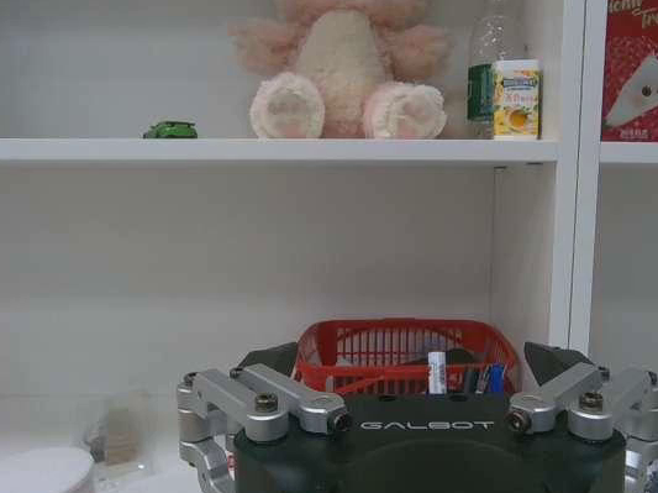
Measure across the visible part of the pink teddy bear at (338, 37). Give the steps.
Actual size ≈ 24.0 cm
Edges: (233, 37), (447, 38)
Size in pixels = √((447 − 233)² + (38 − 37)²) = 214 px
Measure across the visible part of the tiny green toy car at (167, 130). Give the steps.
Actual size ≈ 4.7 cm
Edges: (149, 130), (195, 130)
Size in pixels = 195 − 149 = 46 px
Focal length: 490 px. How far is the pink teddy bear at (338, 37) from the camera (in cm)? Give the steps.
Distance from the camera = focal length × actual size / size in pixels = 490 × 24.0 / 214 = 55.0 cm
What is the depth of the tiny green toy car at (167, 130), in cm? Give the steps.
Distance from the camera = focal length × actual size / size in pixels = 490 × 4.7 / 46 = 50.1 cm
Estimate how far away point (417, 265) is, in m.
0.688
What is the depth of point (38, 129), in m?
0.656
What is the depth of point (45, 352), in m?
0.695
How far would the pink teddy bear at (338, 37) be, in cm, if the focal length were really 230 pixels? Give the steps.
Distance from the camera = focal length × actual size / size in pixels = 230 × 24.0 / 214 = 25.8 cm
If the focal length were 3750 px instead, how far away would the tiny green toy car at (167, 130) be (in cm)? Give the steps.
Distance from the camera = focal length × actual size / size in pixels = 3750 × 4.7 / 46 = 383.2 cm
